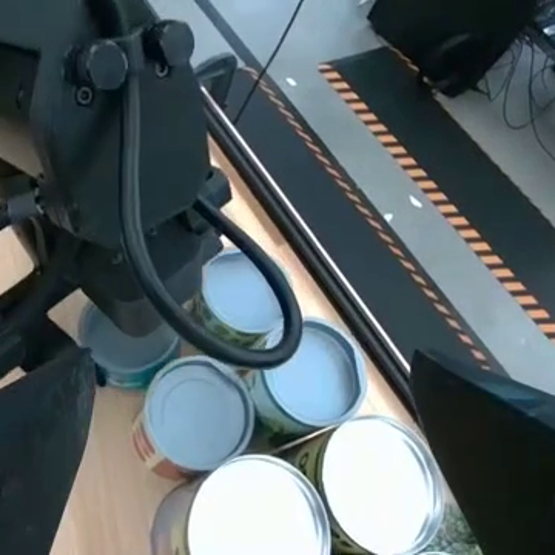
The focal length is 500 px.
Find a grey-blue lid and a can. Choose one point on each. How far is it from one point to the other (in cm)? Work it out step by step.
Grey-blue lid: at (318, 384), depth ≈ 28.4 cm
Can: at (195, 421), depth ≈ 28.6 cm
Offset in the image plane ≈ 7.3 cm
Depth offset = 28.6 - 28.4 = 0.2 cm
Distance = √(offset in the image plane² + depth offset²) = √(7.3² + 0.2²) = 7.3 cm
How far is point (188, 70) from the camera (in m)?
0.164
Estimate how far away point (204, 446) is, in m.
0.280
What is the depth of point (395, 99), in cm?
222.4
